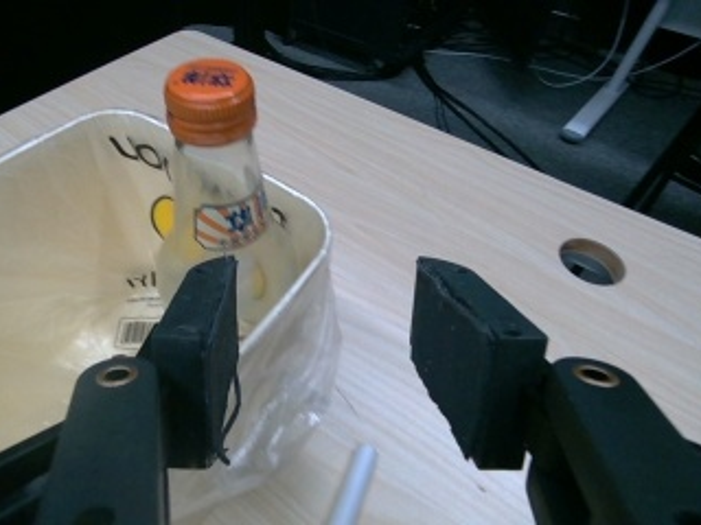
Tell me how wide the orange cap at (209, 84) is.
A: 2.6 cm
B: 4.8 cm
A

